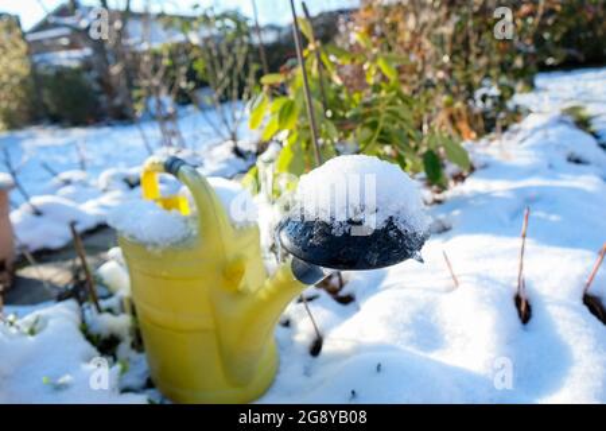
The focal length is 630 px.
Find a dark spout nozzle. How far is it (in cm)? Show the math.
Location: (307, 272)
Opposite edges: (291, 266), (325, 278)
Apparent size = √((325 - 291)² + (278 - 266)²) = 36 px
Actual size ≈ 4.1 cm
Distance = focal length · actual size / apparent size = 630 · 4.1 / 36 = 71.8 cm
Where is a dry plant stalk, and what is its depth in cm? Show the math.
Location: (520, 275)
Opposite edges: (523, 322), (527, 206)
Apparent size = √((527 - 523)² + (322 - 206)²) = 116 px
Actual size ≈ 17.6 cm
Distance = focal length · actual size / apparent size = 630 · 17.6 / 116 = 95.6 cm
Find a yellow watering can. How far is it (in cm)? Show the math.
Location: (205, 301)
Opposite edges: (173, 158), (229, 400)
Apparent size = √((229 - 173)² + (400 - 158)²) = 248 px
Actual size ≈ 35.4 cm
Distance = focal length · actual size / apparent size = 630 · 35.4 / 248 = 89.9 cm
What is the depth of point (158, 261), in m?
0.879
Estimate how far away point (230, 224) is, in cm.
88.8
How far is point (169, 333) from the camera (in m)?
0.928
